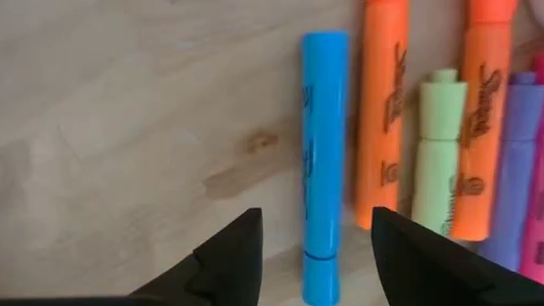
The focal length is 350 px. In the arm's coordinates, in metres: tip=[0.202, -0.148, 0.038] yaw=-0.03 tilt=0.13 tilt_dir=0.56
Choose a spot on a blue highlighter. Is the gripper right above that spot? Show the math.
Blue highlighter: pixel (323, 166)
Going straight down, the gripper lands at: (291, 168)
Error right in the image ≈ 0.011 m
Error up in the image ≈ 0.005 m
Image right, in the arm's axes = (cos(yaw), sin(yaw)) = (cos(-0.03), sin(-0.03)) = (1.000, -0.030)
Image up, in the arm's axes = (-sin(yaw), cos(yaw)) = (0.030, 1.000)
Move = error right · image right + error up · image up = 0.011 · (1.000, -0.030) + 0.005 · (0.030, 1.000) = (0.011, 0.005) m
New position = tip + move = (0.202, -0.148) + (0.011, 0.005) = (0.213, -0.143) m
Length of the move = √(0.011² + 0.005²) = 0.012 m
Lined up (within 0.02 m)? 0.012 < 0.02, so yes
